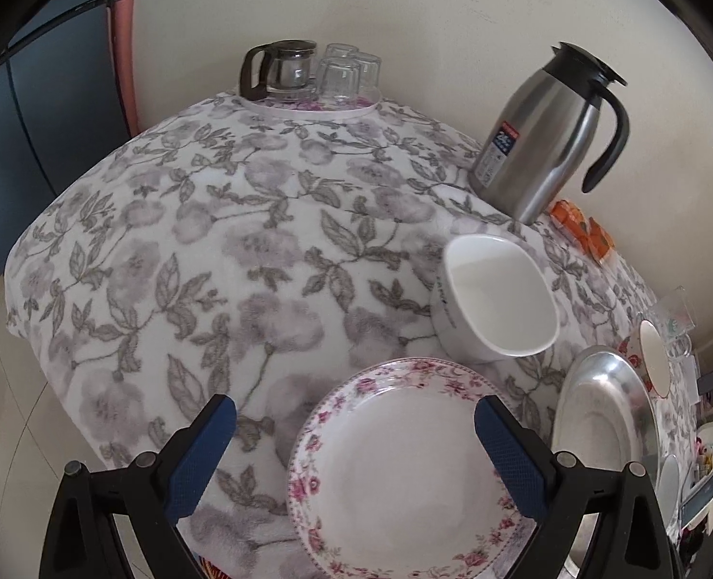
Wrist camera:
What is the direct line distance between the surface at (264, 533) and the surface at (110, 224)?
33.8 centimetres
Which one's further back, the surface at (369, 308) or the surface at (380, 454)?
the surface at (369, 308)
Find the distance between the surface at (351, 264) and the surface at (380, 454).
16.2 centimetres
